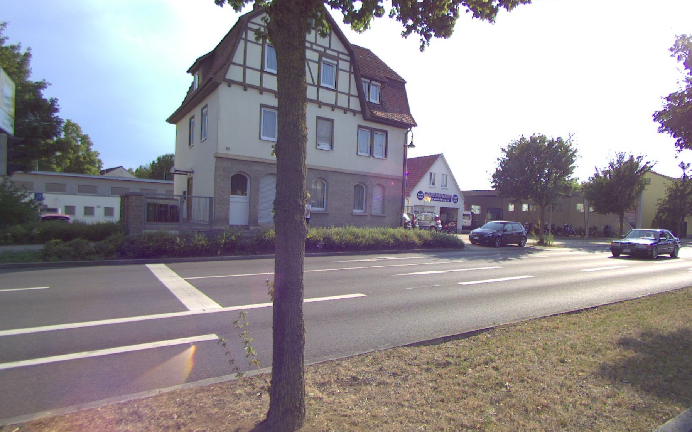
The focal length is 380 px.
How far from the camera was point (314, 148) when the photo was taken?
18.9 m

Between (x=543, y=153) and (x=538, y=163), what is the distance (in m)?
1.08

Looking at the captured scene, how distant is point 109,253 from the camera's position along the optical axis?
1161cm

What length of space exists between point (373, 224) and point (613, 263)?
11098mm

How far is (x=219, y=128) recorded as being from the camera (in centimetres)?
1627

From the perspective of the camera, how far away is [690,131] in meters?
7.48

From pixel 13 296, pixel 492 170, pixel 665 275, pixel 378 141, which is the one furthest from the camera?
pixel 492 170

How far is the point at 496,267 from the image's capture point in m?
11.9

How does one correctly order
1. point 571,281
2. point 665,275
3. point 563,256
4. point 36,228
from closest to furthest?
1. point 571,281
2. point 665,275
3. point 36,228
4. point 563,256

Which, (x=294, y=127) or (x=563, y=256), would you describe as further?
(x=563, y=256)

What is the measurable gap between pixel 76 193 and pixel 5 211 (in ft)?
91.1

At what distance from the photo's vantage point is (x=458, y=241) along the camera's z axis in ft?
68.3

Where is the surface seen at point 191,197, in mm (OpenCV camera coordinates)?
(-7888, -885, 19397)

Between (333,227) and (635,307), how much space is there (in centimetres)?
1133

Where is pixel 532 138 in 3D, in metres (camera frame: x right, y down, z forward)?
(12.16, -4.85, 24.84)

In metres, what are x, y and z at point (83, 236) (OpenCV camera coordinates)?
(-8.23, 0.62, 11.87)

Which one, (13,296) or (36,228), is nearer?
(13,296)

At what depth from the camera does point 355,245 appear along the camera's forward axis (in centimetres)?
1643

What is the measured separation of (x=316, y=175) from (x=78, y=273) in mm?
11725

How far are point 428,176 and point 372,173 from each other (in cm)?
1882

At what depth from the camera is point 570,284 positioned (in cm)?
891

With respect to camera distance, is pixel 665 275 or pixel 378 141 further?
pixel 378 141

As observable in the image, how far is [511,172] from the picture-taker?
24.4m
